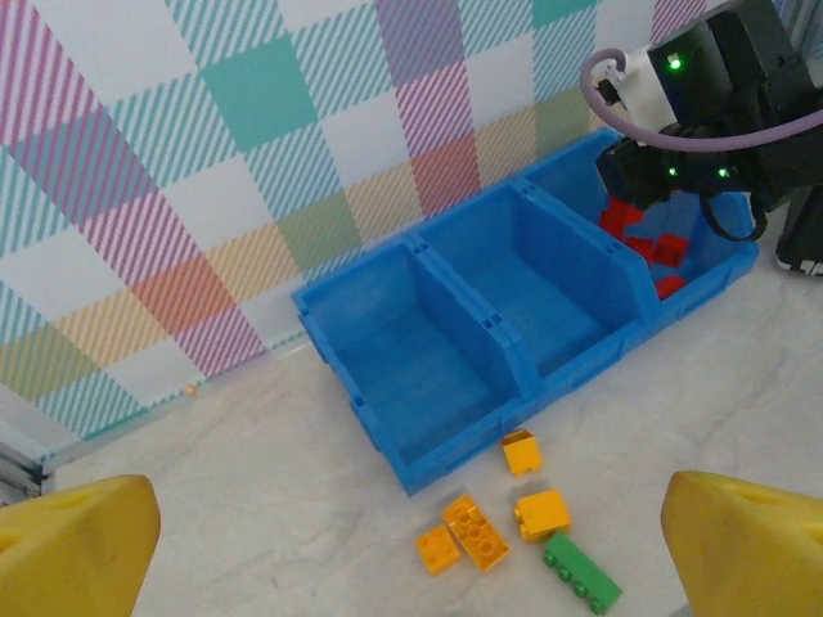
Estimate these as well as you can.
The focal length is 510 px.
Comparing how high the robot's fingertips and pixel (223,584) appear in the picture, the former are higher.
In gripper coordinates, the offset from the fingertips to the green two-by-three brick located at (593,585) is 150 mm right, 300 mm down and 194 mm forward.
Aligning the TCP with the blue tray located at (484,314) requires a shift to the right.
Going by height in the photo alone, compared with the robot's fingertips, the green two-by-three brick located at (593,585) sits lower.
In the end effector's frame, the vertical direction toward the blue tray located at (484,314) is down.
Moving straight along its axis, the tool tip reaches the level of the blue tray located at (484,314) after 371 mm.
